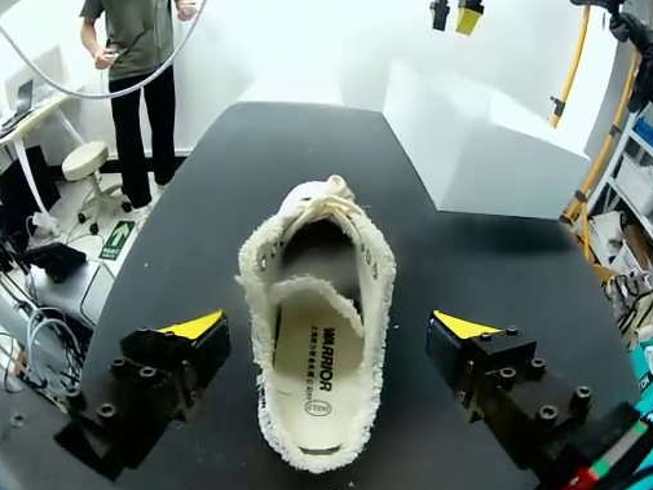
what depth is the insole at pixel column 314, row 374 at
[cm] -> It's 17.5 cm away.
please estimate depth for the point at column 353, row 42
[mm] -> Roughly 1114 mm.
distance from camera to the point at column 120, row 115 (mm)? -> Somewhere near 891 mm.
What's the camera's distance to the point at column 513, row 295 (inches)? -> Around 10.3 in.
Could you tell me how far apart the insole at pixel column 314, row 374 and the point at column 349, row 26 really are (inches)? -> roughly 58.5 in
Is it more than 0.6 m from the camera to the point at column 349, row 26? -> Yes
